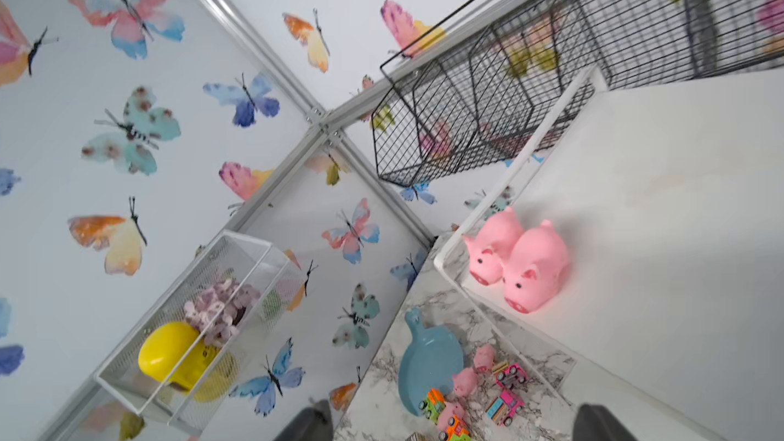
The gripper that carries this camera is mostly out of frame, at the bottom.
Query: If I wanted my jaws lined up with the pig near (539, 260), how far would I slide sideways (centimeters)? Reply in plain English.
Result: 5.2 cm to the right.
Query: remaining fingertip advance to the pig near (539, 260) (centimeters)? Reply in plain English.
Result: About 10.8 cm, forward only.
